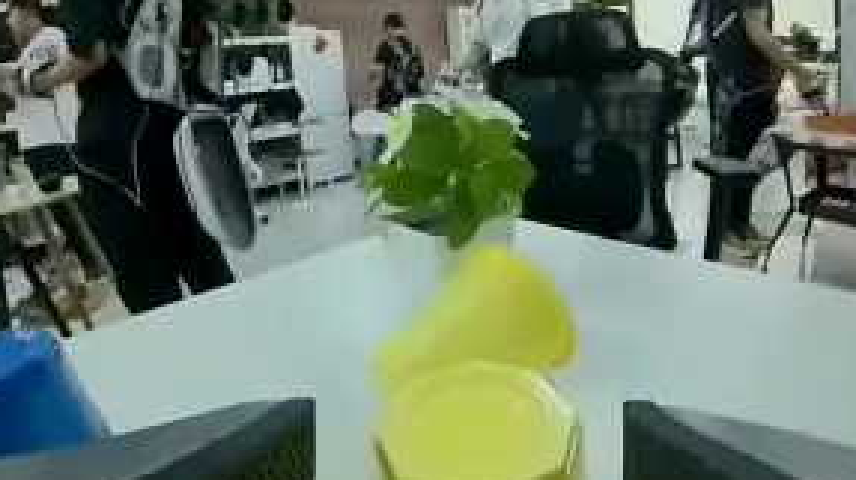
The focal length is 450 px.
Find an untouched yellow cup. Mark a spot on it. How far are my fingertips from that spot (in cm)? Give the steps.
Where the fingertips would meet: pixel (434, 399), depth: about 10.7 cm
Untouched yellow cup: pixel (496, 311), depth: about 18.9 cm
Forward = object depth - fingertip depth = 18.9 - 10.7 = 8.2 cm
Right of the fingertips: about 2.1 cm
Down from the fingertips: about 0.0 cm
Total distance = sqrt(forward^2 + right^2 + down^2) = sqrt(8.2^2 + 2.1^2 + 0.0^2) = 8.5 cm
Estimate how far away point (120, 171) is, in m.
1.09
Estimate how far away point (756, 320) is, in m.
0.26
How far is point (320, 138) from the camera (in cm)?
413.6
